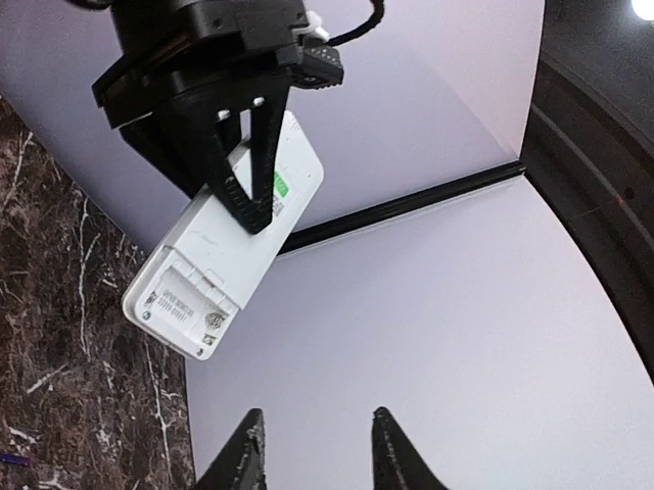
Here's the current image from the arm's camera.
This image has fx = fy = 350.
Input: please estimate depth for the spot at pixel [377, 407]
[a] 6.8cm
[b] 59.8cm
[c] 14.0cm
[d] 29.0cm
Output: b
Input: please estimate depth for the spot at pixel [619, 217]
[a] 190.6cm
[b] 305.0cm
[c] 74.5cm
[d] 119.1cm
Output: a
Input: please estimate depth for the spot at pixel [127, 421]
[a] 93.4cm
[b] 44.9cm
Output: b
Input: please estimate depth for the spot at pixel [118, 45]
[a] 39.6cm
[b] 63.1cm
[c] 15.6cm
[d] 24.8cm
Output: a
